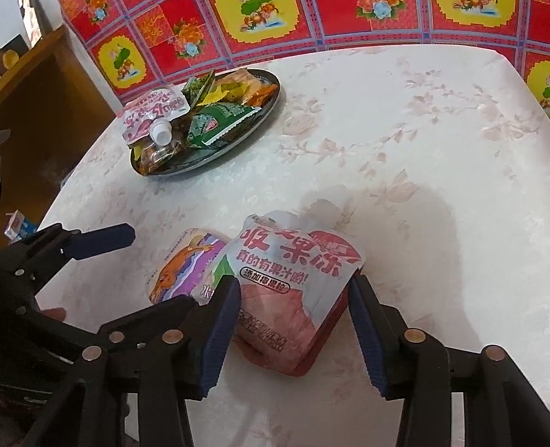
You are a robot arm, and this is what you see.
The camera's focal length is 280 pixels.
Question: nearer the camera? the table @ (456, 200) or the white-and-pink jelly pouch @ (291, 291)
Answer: The white-and-pink jelly pouch

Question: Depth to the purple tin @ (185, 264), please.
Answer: 16.7 centimeters

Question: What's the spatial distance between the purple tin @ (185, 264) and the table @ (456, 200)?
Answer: 16.9 centimeters

